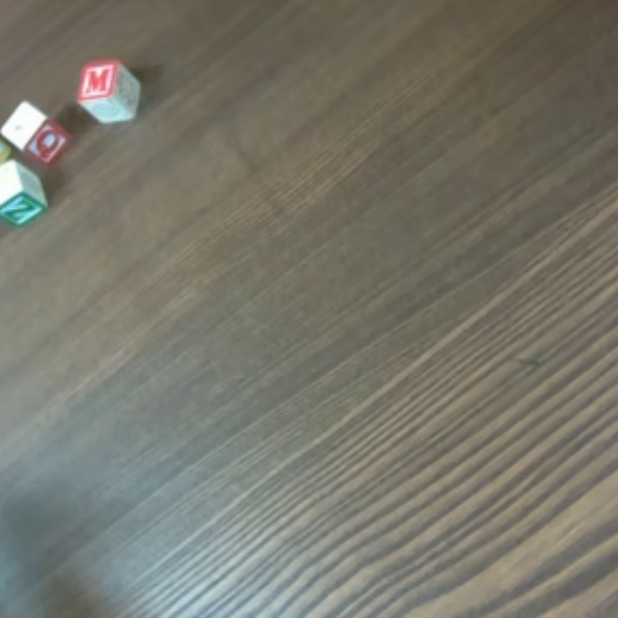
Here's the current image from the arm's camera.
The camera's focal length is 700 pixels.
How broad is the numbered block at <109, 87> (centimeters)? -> 4.1
